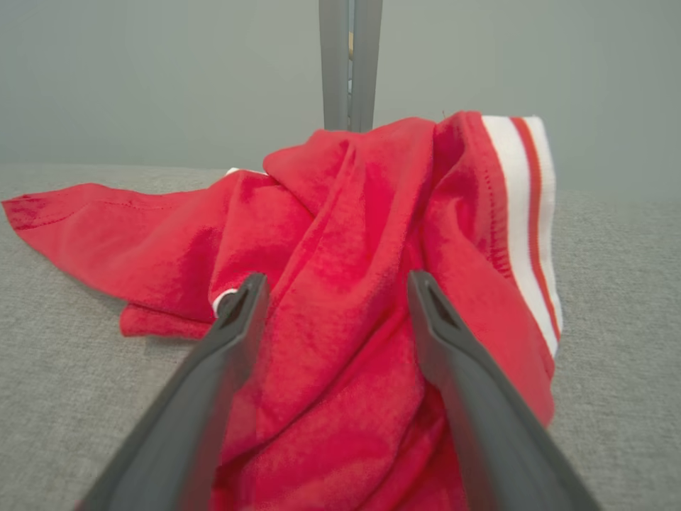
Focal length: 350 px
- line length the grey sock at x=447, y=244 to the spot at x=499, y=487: grey sock not found
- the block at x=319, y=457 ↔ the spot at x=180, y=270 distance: can't see any block
